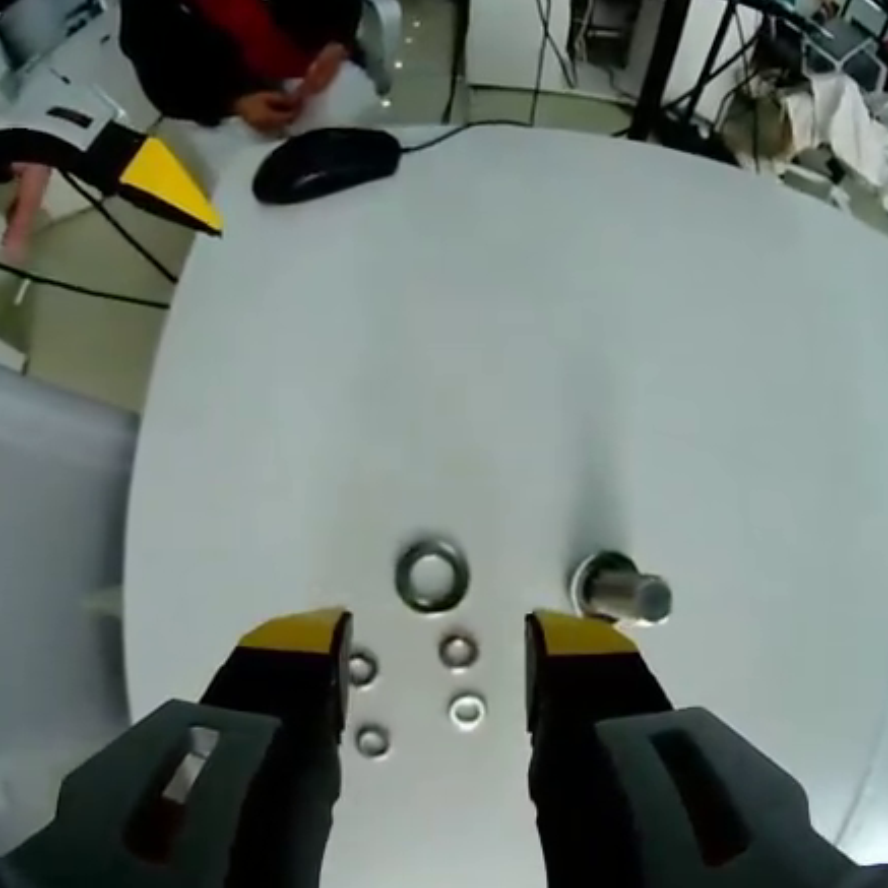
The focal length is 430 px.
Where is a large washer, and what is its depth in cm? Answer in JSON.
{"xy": [431, 576], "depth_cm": 19.6}
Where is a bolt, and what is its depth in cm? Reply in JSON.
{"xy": [622, 588], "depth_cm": 13.8}
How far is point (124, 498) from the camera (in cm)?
23.3
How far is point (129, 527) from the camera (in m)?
0.214
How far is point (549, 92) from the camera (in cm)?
137.5
